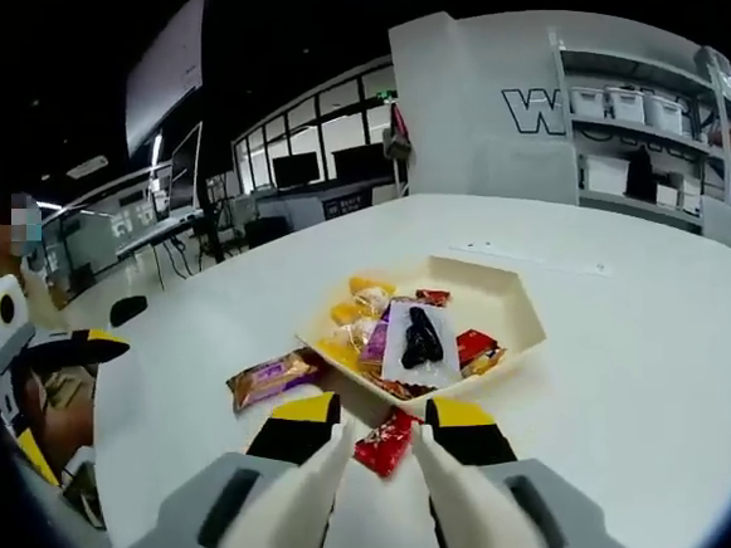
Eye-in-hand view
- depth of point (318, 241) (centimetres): 59.4
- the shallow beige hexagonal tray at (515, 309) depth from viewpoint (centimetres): 22.4
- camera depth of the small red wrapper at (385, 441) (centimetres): 13.1
